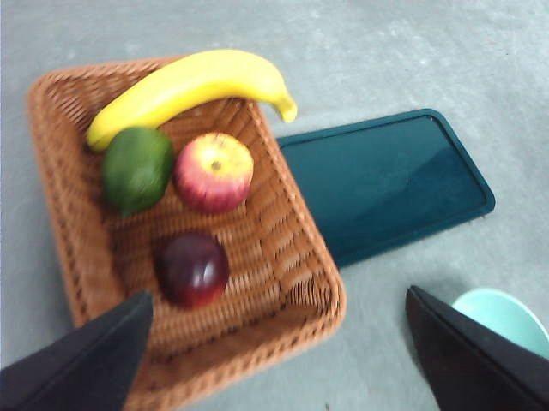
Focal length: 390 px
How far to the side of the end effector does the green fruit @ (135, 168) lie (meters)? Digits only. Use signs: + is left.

0.122

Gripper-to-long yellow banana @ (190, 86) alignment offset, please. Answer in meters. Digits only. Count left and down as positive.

0.084, -0.049

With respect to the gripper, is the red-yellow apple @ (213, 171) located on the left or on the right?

left

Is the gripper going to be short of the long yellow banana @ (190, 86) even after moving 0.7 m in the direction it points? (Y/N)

N

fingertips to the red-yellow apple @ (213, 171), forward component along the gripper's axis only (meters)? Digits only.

0.213

